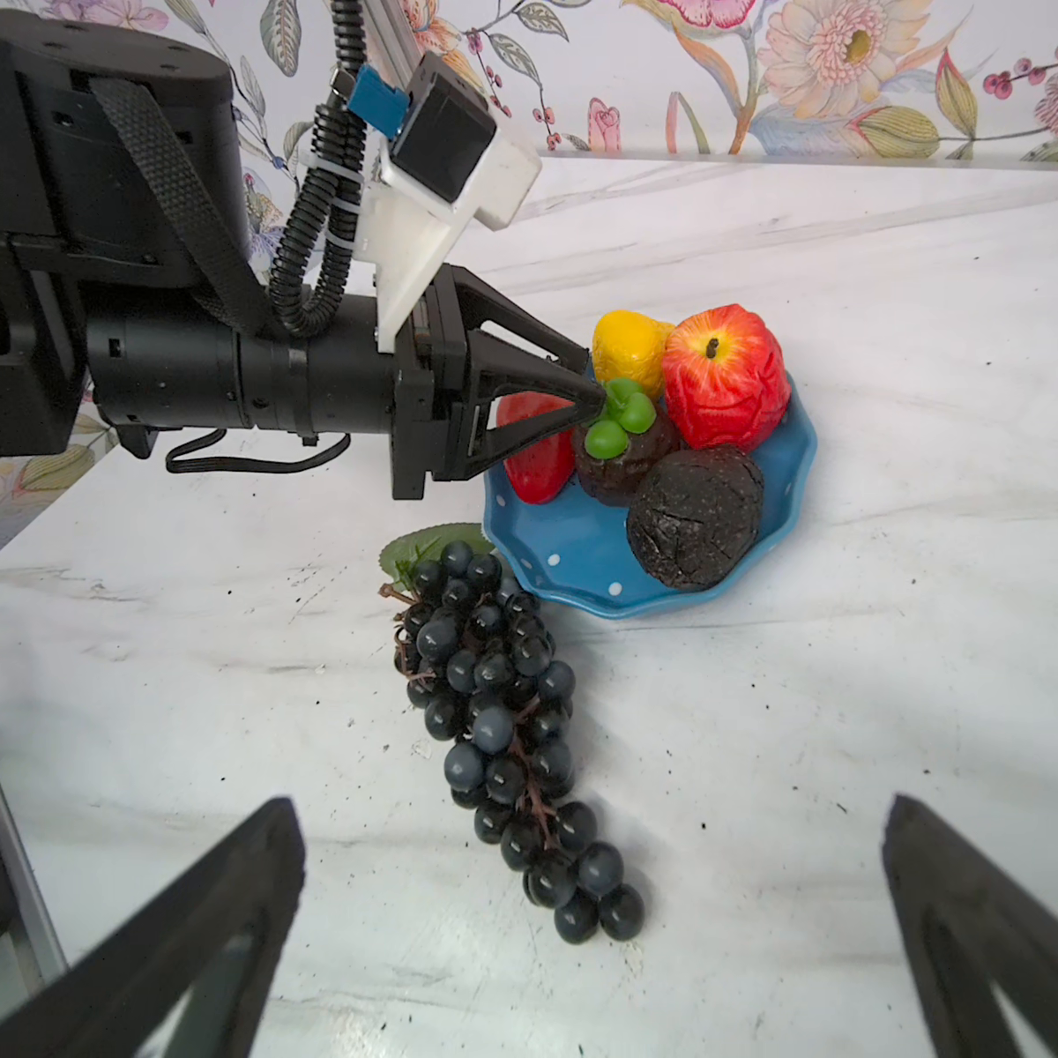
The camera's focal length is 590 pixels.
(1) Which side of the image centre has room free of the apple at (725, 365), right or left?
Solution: Left
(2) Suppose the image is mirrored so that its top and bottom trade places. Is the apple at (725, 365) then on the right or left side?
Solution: Right
